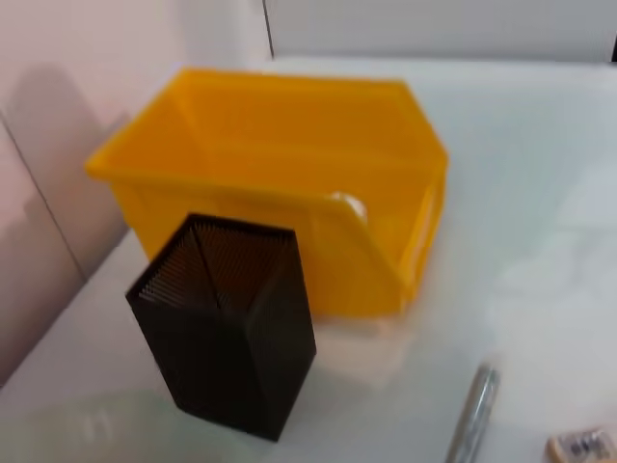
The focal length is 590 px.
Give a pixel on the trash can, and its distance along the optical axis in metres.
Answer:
(281, 164), 0.486 metres

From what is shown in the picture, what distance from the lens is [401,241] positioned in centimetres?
46.1

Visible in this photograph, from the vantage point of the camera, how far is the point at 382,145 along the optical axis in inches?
17.56

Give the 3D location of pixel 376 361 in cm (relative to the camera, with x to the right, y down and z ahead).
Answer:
(5.0, 8.5, 39.5)

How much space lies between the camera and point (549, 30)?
2.134 ft

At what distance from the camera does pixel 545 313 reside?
406 millimetres

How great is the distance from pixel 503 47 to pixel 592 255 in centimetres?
32.7

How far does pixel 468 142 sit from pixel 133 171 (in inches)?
12.90

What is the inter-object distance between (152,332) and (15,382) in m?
0.162

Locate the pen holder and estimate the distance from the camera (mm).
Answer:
(227, 333), 296 mm

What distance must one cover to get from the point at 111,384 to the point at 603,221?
388 mm

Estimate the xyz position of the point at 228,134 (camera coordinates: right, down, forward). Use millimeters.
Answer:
(-60, -82, 485)

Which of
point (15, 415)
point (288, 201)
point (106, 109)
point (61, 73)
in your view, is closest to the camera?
point (288, 201)

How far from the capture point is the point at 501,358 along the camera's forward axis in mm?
384

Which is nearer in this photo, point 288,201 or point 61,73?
point 288,201

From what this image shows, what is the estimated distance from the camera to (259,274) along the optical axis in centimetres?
36.6

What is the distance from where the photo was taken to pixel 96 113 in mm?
493

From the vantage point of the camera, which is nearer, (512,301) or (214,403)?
(214,403)

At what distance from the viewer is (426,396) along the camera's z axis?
1.216 feet
